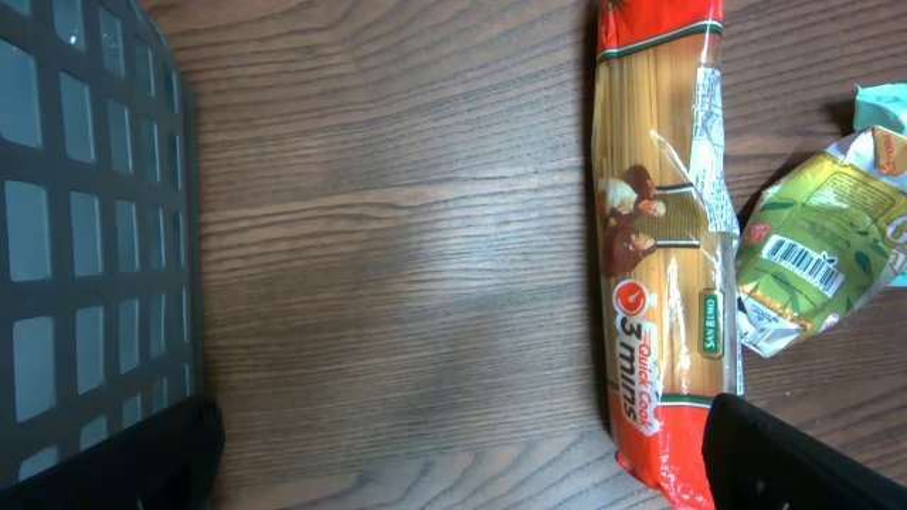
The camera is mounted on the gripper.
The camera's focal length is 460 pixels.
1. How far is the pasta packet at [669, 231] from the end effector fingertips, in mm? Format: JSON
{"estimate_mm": 171}
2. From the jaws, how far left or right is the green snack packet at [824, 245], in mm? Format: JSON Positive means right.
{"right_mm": 192}
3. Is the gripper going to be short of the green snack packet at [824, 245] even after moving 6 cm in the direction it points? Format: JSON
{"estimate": true}
